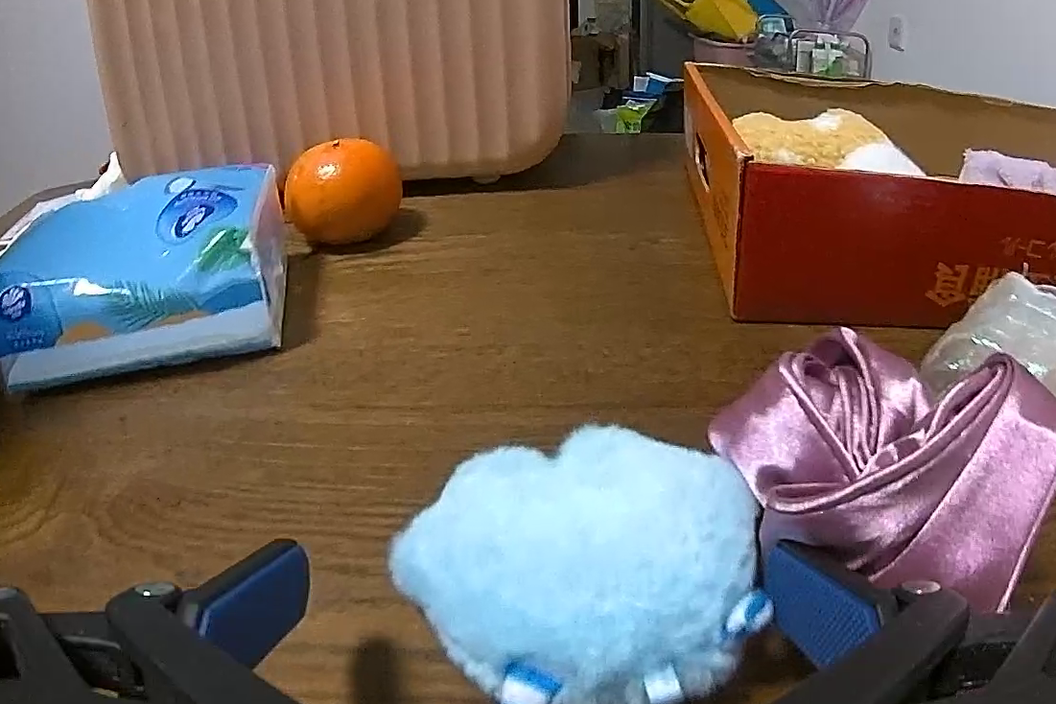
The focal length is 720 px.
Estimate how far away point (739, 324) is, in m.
0.29
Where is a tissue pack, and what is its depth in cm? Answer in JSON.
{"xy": [130, 273], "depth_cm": 25.3}
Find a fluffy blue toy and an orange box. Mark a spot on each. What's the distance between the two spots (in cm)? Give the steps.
Fluffy blue toy: pixel (581, 572), depth ≈ 14.3 cm
Orange box: pixel (927, 246), depth ≈ 26.1 cm
Difference across the image ≈ 17.6 cm
Depth difference = 26.1 - 14.3 = 11.8 cm
Distance = √(difference across the image² + depth difference²) = √(17.6² + 11.8²) = 21.2 cm
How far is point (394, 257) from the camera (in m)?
0.36
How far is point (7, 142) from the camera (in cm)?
240.2
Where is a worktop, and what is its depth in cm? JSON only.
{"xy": [524, 340], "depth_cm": 28.9}
